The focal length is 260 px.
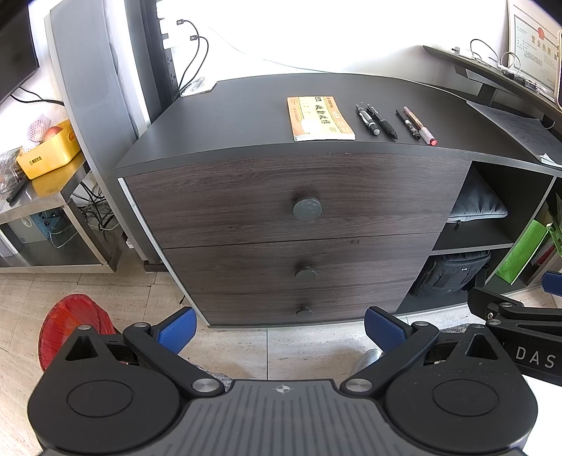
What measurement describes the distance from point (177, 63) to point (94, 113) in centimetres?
28.6

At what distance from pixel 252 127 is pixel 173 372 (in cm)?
41.6

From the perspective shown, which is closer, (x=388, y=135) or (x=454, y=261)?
(x=388, y=135)

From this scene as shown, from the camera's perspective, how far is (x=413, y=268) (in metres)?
0.618

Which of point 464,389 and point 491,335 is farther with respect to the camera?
point 491,335

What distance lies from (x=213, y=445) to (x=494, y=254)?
990mm

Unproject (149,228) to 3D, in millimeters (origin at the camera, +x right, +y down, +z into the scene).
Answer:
(-273, -42, 504)

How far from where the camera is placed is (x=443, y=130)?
392 mm

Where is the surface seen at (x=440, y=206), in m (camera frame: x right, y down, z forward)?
(0.321, -0.085, 0.452)

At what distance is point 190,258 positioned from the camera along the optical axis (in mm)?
575

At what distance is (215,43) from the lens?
573 millimetres

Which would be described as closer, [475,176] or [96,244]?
[475,176]

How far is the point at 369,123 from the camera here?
1.218ft

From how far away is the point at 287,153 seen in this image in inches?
14.69

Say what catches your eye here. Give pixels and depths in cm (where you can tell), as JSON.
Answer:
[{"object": "red bin", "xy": [70, 326]}, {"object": "tan booklet", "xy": [319, 118], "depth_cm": 40.3}, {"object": "yellow box", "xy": [49, 151]}]

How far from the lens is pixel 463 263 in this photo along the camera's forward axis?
2.231 feet

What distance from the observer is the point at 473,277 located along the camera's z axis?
78.4 cm

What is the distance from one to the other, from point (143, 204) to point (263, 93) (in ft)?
1.211
